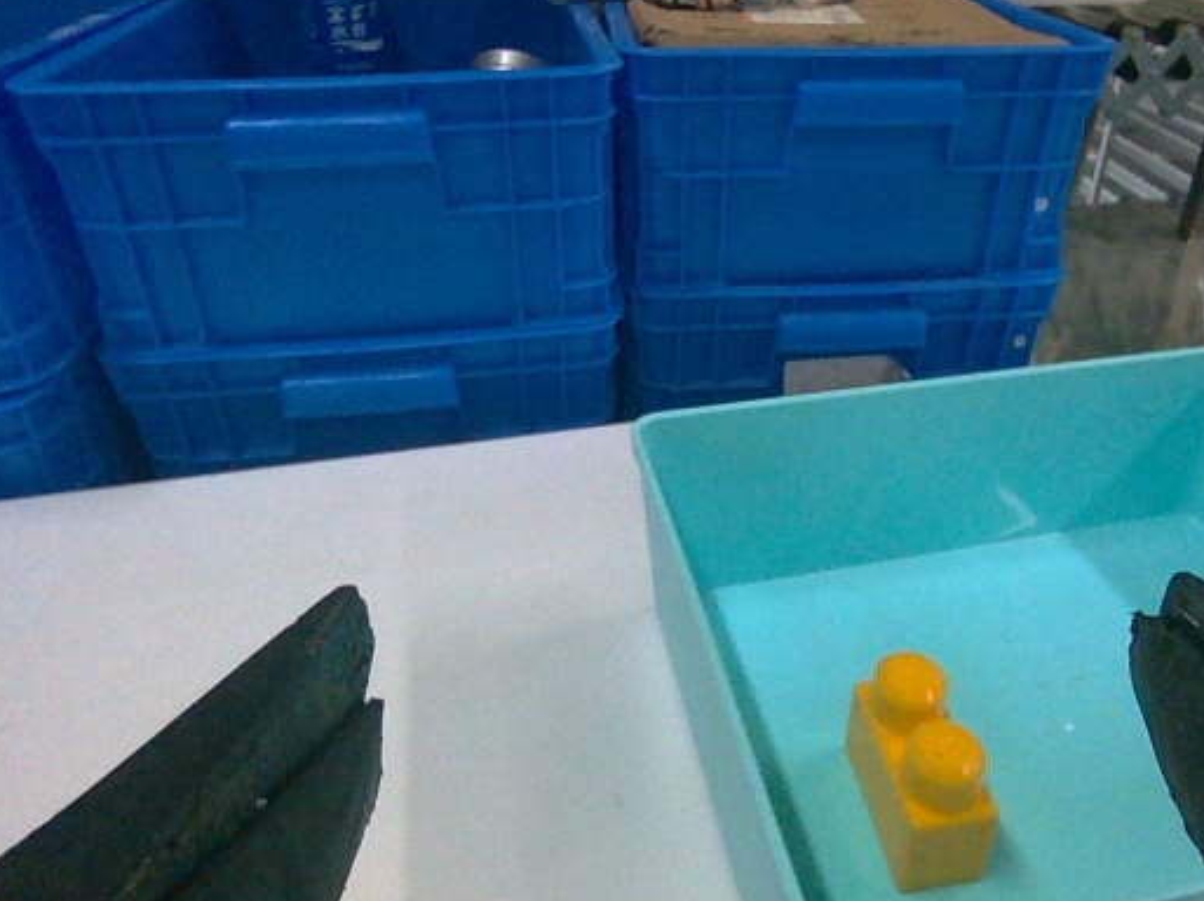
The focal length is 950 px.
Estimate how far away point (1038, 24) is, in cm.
67.6
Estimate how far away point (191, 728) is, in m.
0.078
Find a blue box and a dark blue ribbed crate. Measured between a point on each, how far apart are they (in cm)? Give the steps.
Blue box: at (256, 198), depth ≈ 51.7 cm
Dark blue ribbed crate: at (1, 292), depth ≈ 48.6 cm
Difference in the image plane ≈ 13.0 cm
Depth difference = 51.7 - 48.6 = 3.1 cm
Total distance = √(difference in the image plane² + depth difference²) = √(13.0² + 3.1²) = 13.4 cm
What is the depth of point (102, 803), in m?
0.071
